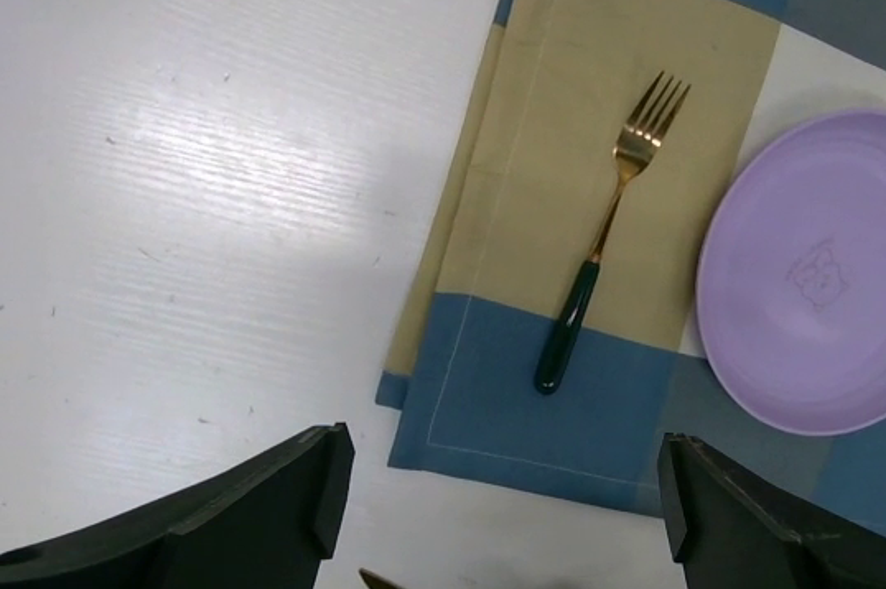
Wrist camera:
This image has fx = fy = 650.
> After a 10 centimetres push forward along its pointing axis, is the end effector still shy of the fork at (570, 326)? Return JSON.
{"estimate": true}
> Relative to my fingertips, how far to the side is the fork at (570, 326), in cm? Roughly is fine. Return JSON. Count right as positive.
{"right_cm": 3}
